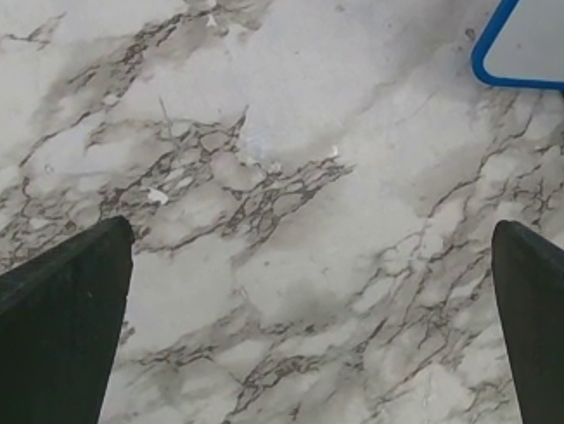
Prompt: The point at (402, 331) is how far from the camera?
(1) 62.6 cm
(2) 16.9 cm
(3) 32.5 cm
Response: 3

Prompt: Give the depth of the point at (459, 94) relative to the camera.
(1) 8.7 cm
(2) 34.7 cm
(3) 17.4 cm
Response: 2

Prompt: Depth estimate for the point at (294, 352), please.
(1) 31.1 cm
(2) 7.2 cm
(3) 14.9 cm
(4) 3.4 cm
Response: 1

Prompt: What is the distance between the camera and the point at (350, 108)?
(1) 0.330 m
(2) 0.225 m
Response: 1

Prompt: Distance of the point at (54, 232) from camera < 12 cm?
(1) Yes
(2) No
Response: 2

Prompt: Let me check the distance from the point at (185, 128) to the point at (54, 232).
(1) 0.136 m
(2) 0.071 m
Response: 2

